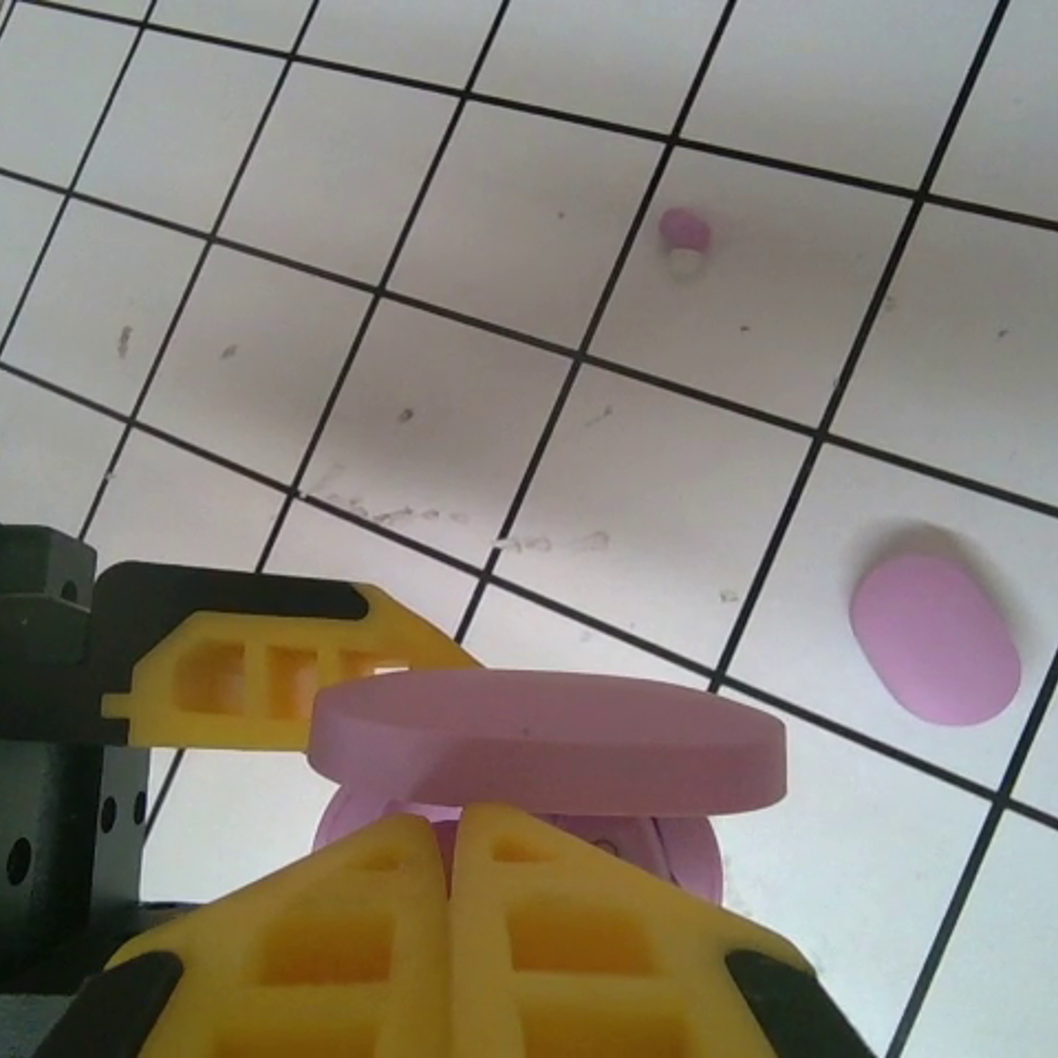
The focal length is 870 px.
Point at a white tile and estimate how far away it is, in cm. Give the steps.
Location: (534, 197)
Edge pixels: (487, 318), (559, 122)
Size in the image = √((559 − 487)² + (318 − 122)²) = 209 px
Actual size ≈ 9.4 cm
Depth = focal length × actual size / size in the image = 870 × 9.4 / 209 = 39.1 cm
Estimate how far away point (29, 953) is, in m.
0.131
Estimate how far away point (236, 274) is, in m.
0.425
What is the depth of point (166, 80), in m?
0.459
